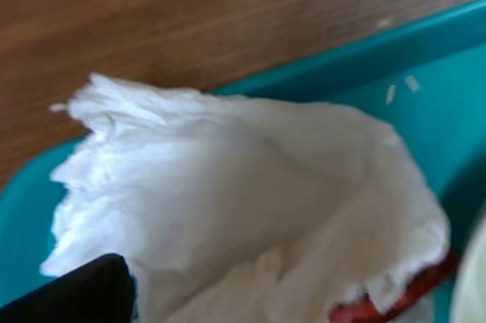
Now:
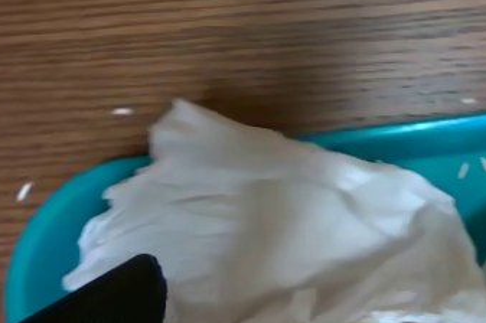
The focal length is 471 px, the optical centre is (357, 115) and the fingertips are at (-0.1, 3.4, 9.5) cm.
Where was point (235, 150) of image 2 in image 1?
[157, 112]
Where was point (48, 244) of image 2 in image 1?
[12, 238]
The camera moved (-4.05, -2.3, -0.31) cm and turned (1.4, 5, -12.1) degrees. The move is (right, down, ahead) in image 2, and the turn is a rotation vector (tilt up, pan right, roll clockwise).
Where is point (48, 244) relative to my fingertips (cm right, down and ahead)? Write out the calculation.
In image 1: (12, 238)
Lens distortion: small
With the camera's turn undone = (12, 238) rotated by (-1.4, -5, 12.1) degrees = (-79, 174)
Parallax in x = -79 − 48 = -127 px
Pixels from centre = -79 − 357 = -436 px
Depth = (focal length × move right − pixels from centre × move ahead) ÷ parallax = (471 × (-4.05) − (-436) × (-0.31)) ÷ (-127) = (-1907.55 − 135.16) ÷ (-127) = -2042.71 ÷ (-127) = 16.1 cm
Right of the camera ≈ -10.7 cm
Down from the camera ≈ 4.5 cm
From the fingertips = (right, down, depth) − fingertips = (-10.7, 4.5, 16.1) − (-0.1, 3.4, 9.5) = (-10.6, 1.1, 6.6) cm
Would closing now pinch that exact spot? no
